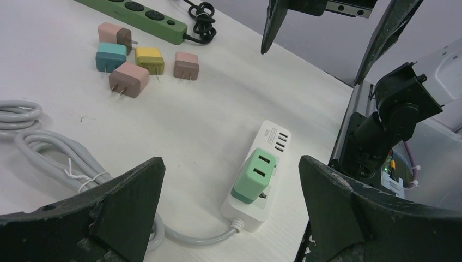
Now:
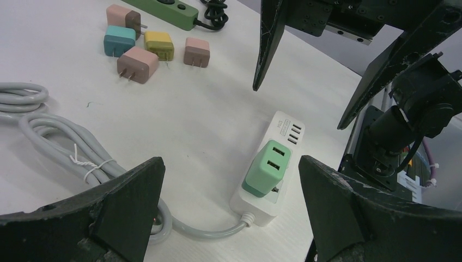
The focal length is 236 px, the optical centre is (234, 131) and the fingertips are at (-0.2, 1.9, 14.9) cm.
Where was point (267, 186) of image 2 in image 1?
[255, 192]
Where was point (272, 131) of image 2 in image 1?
[259, 140]
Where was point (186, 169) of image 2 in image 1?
[177, 179]
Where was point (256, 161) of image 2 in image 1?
[244, 169]
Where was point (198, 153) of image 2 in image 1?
[189, 163]
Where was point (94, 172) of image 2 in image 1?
[88, 185]
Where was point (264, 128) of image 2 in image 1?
[252, 137]
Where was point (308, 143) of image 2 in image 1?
[294, 150]
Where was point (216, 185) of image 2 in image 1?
[206, 194]
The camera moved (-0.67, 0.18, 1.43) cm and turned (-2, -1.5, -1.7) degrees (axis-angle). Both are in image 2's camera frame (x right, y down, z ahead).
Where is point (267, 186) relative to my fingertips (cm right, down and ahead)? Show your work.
In image 1: (255, 192)
Lens distortion: small
Corrected for the turn = (255, 192) rotated by (2, 1.5, 1.7) degrees = (259, 184)
Parallax in x = 259 - 267 = -8 px, too small to triangulate
Depth ≈ 22.0 cm
Right of the camera = (x - centre x) × depth / focal length = (267 - 234) × 22.0 / 236 = 3.1 cm
Down from the camera = (y - centre y) × depth / focal length = (186 - 131) × 22.0 / 236 = 5.1 cm
From the fingertips = (right, down, depth) - fingertips = (3.1, 5.1, 22.0) - (-0.2, 1.9, 14.9) = (3.3, 3.2, 7.1) cm
Between the fingers? no
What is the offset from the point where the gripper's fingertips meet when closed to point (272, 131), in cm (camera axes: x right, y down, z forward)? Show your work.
In image 1: (259, 140)
Lens distortion: small
Corrected for the turn = (259, 140) rotated by (2, 1.5, 1.7) degrees = (265, 133)
Parallax in x = 265 - 272 = -7 px, too small to triangulate
Depth ≈ 31.0 cm
Right of the camera = (x - centre x) × depth / focal length = (272 - 234) × 31.0 / 236 = 5.0 cm
Down from the camera = (y - centre y) × depth / focal length = (131 - 131) × 31.0 / 236 = 0.0 cm
From the fingertips = (right, down, depth) - fingertips = (5.0, 0.0, 31.0) - (-0.2, 1.9, 14.9) = (5.2, -1.9, 16.1) cm
Between the fingers? no
